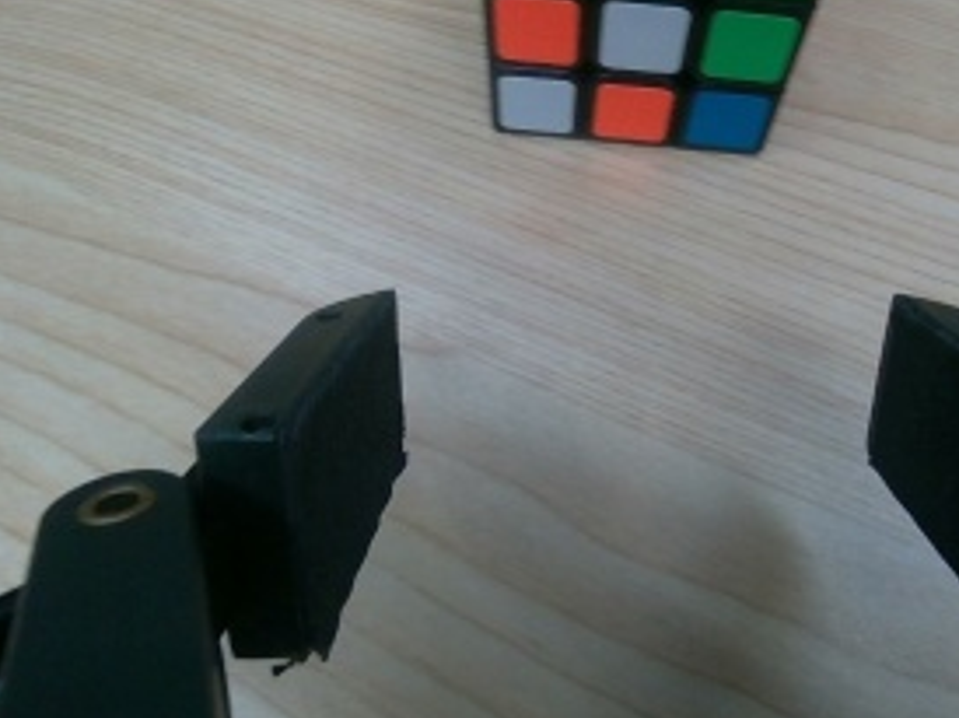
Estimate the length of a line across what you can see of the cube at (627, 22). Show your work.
Physical size ≈ 5.4 cm
Opposite edges: (484, 22), (806, 22)
Size in pixels = 806 − 484 = 322 px
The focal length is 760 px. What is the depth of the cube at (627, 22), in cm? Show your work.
Depth = focal length × physical size ÷ size in pixels = 760 × 5.4 ÷ 322 = 12.7 cm
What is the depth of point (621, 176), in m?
0.152
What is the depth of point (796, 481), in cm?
12.3
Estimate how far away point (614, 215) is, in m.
0.147
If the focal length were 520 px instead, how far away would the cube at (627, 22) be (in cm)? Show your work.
Depth = focal length × physical size ÷ size in pixels = 520 × 5.4 ÷ 322 = 8.7 cm
